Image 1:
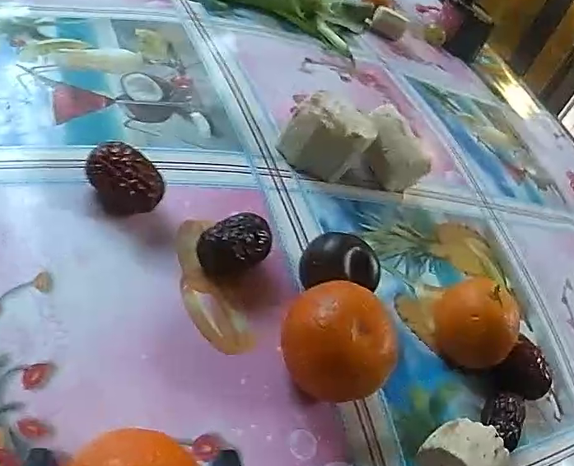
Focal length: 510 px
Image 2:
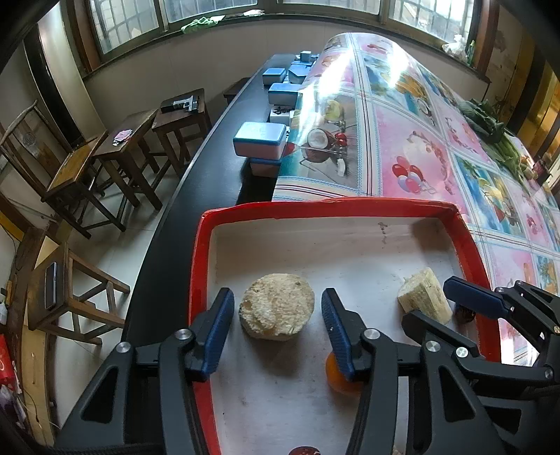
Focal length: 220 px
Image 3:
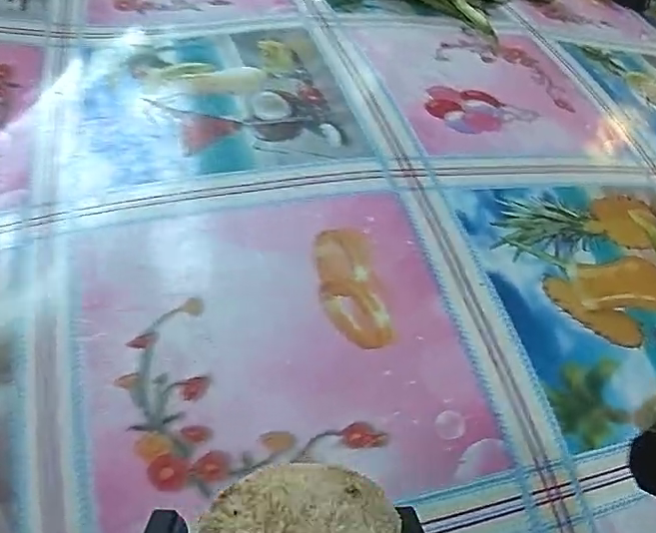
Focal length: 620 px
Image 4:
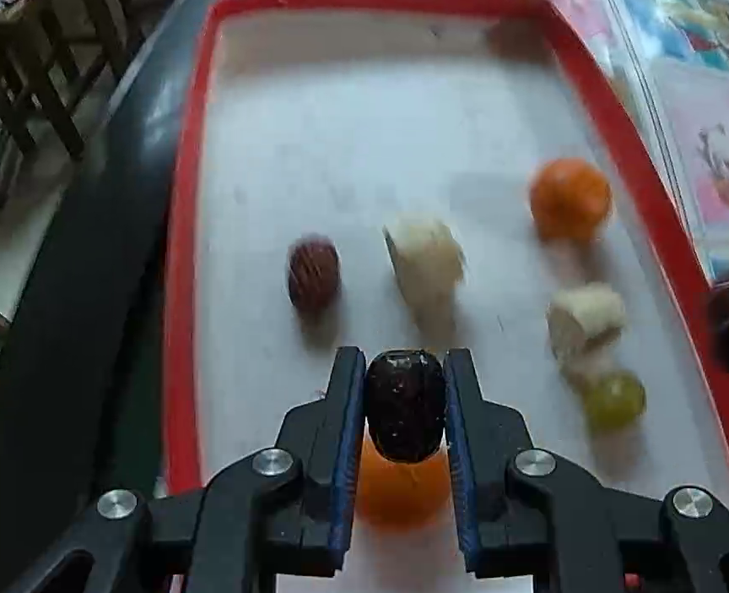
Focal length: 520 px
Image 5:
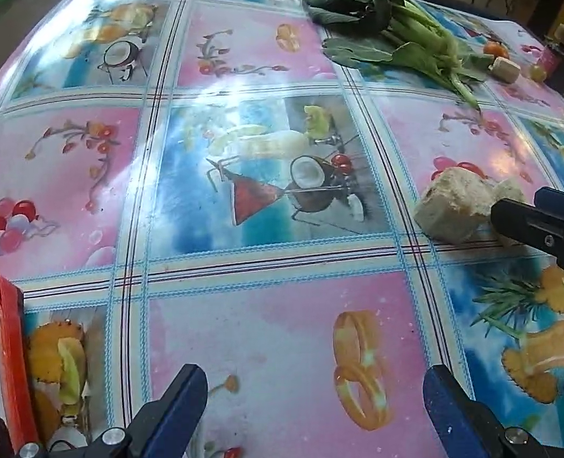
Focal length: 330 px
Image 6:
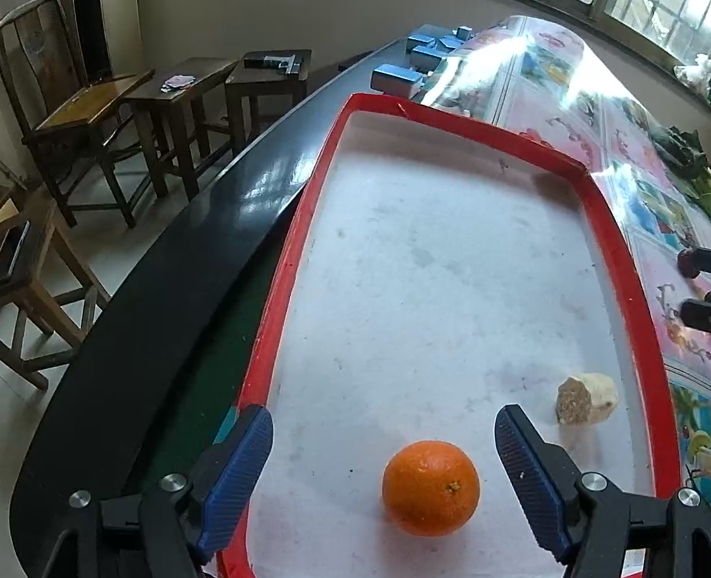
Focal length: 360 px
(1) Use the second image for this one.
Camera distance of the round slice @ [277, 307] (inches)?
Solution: Approximately 4.0 inches.
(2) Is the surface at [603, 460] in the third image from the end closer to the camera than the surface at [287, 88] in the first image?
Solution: Yes.
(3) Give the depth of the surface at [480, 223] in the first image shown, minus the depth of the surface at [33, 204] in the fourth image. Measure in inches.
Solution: -34.5 inches.
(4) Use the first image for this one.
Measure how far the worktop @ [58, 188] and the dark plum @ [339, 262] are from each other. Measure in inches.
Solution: Approximately 4.0 inches.
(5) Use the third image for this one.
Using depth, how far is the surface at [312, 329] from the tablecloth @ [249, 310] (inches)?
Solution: Approximately 0.9 inches.
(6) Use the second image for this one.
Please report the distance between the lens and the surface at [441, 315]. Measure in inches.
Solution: Approximately 3.7 inches.
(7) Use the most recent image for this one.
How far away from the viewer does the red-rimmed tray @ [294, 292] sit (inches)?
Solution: Approximately 7.0 inches.
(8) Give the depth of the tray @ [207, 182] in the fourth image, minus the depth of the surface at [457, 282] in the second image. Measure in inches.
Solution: 4.5 inches.
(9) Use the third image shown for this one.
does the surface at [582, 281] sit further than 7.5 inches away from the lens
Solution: Yes.
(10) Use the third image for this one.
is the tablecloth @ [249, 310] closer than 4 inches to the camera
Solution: No.
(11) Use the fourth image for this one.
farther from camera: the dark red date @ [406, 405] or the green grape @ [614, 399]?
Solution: The green grape.
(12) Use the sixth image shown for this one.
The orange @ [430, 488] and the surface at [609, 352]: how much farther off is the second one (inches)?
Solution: Approximately 2.9 inches.
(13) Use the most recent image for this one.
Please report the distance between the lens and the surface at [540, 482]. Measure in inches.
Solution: Approximately 2.7 inches.
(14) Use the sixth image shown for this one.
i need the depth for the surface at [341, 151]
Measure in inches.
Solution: Approximately 9.5 inches.
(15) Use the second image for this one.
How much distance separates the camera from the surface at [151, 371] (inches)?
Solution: Approximately 2.5 inches.
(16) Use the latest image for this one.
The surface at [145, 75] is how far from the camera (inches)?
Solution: Approximately 39.9 inches.
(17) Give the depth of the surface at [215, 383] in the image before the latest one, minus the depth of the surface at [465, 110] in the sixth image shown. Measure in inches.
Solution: -6.3 inches.
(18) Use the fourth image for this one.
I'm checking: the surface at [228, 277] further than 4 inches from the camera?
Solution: Yes.
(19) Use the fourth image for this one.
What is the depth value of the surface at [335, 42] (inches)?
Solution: Approximately 10.7 inches.
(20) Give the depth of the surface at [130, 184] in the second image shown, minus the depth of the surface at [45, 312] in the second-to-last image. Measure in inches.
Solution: 37.0 inches.
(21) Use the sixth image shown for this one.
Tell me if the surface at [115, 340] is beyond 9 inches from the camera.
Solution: No.
